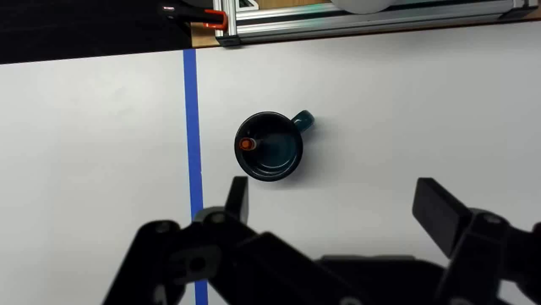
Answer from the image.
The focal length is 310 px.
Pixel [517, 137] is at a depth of 51.0cm.
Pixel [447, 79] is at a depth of 51.8cm.
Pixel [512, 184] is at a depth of 51.3cm.
